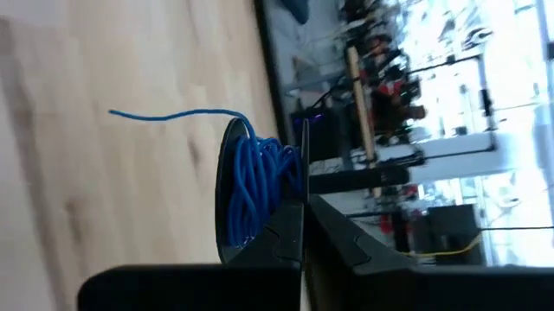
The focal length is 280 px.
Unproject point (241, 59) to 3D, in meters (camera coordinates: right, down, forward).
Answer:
(-0.051, -0.139, 0.394)

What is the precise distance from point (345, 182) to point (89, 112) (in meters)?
1.72

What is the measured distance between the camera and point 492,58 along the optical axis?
9.091ft

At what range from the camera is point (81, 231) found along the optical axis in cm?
16.4

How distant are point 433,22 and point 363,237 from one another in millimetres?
3786

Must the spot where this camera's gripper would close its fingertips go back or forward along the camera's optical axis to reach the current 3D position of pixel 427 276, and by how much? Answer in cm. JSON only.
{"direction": "back", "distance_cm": 7.4}

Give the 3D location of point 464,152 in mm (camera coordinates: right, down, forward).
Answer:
(1852, -48, 2764)

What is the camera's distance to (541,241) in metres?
2.53

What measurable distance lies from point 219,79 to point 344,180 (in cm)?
156.6

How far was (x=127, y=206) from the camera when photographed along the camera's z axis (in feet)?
0.64

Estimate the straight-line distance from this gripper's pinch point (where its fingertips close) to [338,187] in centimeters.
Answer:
175.0

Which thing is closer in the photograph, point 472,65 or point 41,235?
point 41,235

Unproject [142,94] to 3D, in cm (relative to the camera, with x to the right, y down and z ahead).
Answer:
(-10.8, -5.0, 22.1)

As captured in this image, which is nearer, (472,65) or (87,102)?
(87,102)

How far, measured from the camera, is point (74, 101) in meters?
0.17

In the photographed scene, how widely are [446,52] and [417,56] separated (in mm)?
278

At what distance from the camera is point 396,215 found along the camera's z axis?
254.1 cm

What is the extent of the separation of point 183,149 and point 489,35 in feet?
11.84

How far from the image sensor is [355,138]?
2.58 meters

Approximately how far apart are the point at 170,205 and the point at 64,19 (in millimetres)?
146

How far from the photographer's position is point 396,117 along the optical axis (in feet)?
10.01

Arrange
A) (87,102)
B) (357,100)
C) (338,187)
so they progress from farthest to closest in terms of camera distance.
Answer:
(357,100), (338,187), (87,102)

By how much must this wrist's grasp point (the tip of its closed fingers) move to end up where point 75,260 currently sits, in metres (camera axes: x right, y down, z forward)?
(-0.126, 0.041, 0.049)

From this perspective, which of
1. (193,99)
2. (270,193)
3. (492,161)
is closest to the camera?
(270,193)

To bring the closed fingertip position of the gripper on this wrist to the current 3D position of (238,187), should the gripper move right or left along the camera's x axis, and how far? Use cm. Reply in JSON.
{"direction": "left", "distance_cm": 2.6}

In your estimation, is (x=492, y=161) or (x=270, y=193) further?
(x=492, y=161)

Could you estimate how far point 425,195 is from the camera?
2.91m
